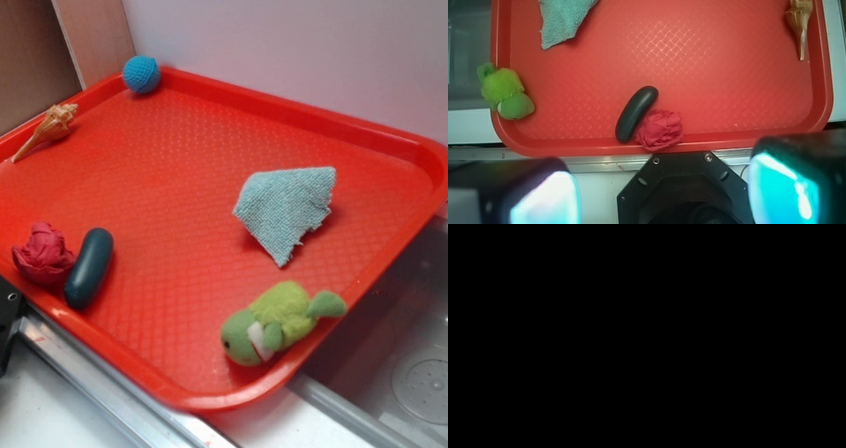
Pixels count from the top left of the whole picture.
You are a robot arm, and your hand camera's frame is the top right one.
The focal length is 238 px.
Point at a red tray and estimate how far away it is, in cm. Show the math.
Pixel: (663, 6)
Endpoints: (491, 36), (824, 27)
Apparent span = √((824 − 491)² + (36 − 27)²) = 333 px
Physical span ≈ 42.2 cm
Depth = focal length × physical span ÷ apparent span = 238 × 42.2 ÷ 333 = 30.2 cm
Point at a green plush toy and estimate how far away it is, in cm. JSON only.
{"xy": [505, 93], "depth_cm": 26.7}
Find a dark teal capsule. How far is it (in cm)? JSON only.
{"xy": [634, 113], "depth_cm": 27.3}
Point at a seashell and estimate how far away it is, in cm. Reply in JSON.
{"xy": [801, 19], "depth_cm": 28.1}
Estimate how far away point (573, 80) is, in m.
0.301
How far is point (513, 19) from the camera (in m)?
0.306
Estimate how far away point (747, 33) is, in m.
0.305
